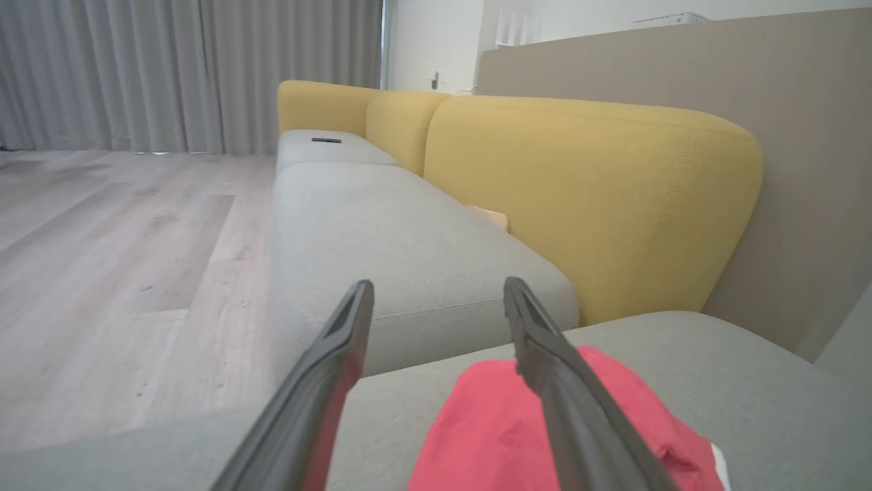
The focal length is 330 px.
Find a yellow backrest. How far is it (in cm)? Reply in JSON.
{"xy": [622, 181], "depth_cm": 61.9}
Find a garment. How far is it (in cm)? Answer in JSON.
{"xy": [486, 452], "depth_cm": 22.0}
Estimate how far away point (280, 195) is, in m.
1.00
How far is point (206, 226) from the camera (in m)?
1.50
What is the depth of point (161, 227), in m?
1.45
